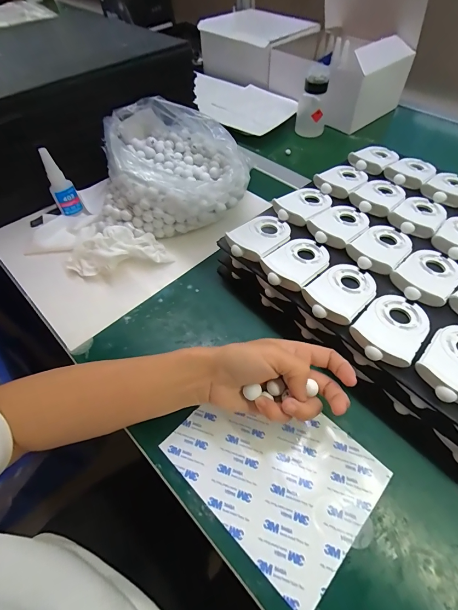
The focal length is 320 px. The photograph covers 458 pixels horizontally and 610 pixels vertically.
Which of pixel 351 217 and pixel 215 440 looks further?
pixel 351 217

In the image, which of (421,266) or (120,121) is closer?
(421,266)

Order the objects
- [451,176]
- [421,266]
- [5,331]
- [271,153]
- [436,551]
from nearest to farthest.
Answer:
1. [436,551]
2. [421,266]
3. [451,176]
4. [271,153]
5. [5,331]

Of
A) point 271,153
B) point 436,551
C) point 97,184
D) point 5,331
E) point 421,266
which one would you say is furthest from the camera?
point 5,331

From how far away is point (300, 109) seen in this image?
665mm

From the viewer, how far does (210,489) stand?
29.2cm

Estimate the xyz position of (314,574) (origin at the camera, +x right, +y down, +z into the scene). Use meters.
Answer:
(0.067, 0.212, 0.255)

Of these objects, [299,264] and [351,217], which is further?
[351,217]

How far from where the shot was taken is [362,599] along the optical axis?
0.810ft

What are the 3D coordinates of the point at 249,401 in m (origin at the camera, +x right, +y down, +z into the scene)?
(0.019, 0.087, 0.290)

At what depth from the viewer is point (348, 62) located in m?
0.734

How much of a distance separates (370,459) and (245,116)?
0.660m

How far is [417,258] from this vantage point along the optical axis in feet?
1.208

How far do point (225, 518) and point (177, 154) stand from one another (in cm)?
49.4

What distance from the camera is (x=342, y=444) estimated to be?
0.310 m

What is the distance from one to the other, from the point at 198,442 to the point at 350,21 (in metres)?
1.023

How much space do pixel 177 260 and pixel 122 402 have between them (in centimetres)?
22.3

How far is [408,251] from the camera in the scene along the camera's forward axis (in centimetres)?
37.6

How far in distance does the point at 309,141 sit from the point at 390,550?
72.6 centimetres

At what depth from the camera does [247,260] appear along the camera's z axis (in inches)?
15.07

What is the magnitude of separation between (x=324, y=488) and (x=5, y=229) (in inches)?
22.07

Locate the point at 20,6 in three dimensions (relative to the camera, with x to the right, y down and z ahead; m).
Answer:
(-0.548, -0.787, 0.818)

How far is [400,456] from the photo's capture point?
305 millimetres
